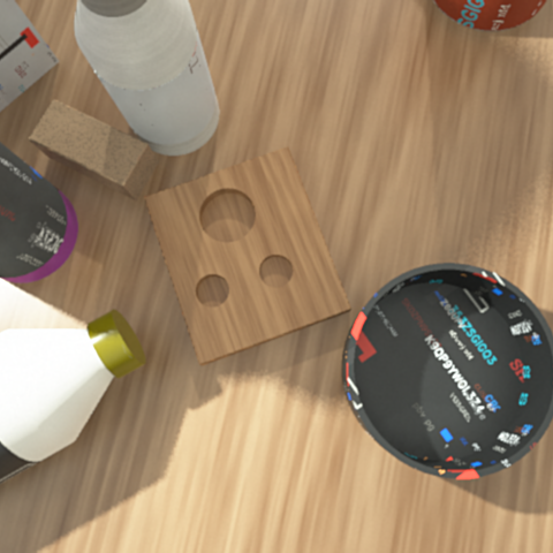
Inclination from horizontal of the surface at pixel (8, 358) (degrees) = 37
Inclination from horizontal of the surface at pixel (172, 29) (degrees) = 63
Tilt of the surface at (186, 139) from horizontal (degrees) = 89
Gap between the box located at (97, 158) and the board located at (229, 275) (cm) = 0.6
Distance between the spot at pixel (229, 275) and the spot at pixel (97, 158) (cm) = 9.1
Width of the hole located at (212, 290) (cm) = 1.7
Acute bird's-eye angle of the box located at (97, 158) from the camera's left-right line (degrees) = 27
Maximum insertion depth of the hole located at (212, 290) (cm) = 0.8
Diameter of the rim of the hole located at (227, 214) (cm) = 3.0
